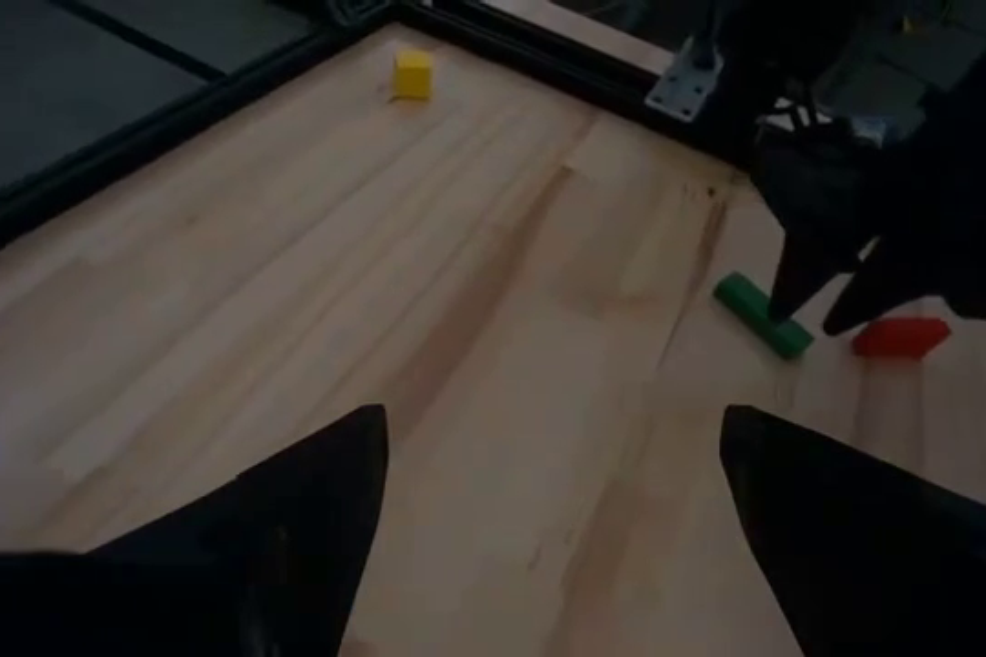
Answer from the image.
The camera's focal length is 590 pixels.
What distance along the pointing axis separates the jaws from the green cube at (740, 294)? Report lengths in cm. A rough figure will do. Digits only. 33
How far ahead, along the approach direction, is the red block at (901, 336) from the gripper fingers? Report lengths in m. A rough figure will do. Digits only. 0.31
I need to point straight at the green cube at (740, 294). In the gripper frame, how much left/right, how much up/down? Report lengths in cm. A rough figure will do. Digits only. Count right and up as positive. (16, -7)
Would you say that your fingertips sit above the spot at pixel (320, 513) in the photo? yes
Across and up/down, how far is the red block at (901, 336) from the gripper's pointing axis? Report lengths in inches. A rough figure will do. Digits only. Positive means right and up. (11, -4)
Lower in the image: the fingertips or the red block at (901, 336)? the fingertips
